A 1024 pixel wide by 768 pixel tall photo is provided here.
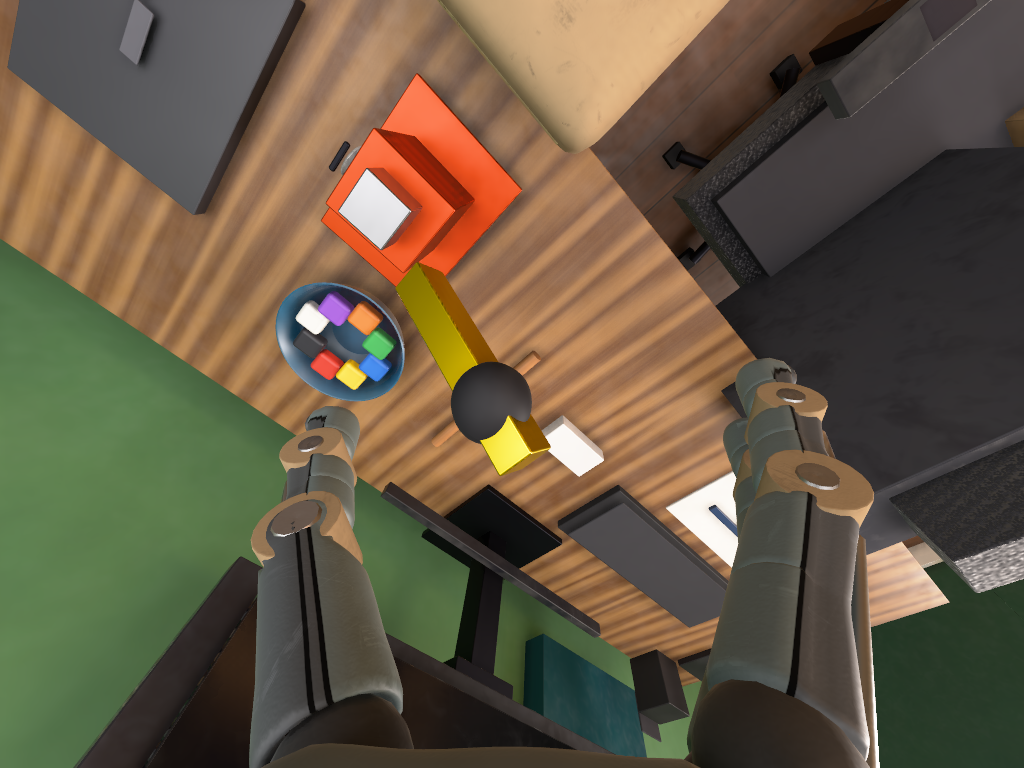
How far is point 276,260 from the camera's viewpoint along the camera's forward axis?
569 mm

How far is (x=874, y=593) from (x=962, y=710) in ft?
4.47

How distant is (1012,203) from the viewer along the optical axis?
469 mm

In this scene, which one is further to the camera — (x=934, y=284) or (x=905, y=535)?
(x=934, y=284)

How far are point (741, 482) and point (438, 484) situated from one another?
2.413 ft

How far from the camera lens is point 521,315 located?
1.921 ft

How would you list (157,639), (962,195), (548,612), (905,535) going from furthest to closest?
1. (548,612)
2. (157,639)
3. (962,195)
4. (905,535)

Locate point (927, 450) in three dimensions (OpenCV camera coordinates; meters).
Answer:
(0.404, 0.065, 0.371)

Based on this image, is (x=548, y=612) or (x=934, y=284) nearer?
(x=934, y=284)

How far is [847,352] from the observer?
0.50 m

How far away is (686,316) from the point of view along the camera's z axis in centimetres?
56.8

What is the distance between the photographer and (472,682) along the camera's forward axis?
56.6 cm

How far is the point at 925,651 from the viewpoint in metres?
1.63

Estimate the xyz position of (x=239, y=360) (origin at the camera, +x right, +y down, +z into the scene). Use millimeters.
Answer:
(-473, -41, 662)

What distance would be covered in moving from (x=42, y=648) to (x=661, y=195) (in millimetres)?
1572

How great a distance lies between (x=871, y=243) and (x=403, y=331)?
29.38 inches

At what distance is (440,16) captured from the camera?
0.42 m

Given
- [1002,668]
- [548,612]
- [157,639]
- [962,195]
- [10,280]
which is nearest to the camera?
[962,195]

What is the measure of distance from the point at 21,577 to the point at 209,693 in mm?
437

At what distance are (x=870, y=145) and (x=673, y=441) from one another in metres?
0.57

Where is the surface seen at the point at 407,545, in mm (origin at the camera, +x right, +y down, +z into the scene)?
(-276, 426, 1006)

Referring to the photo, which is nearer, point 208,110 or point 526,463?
point 526,463

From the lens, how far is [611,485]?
74.6cm
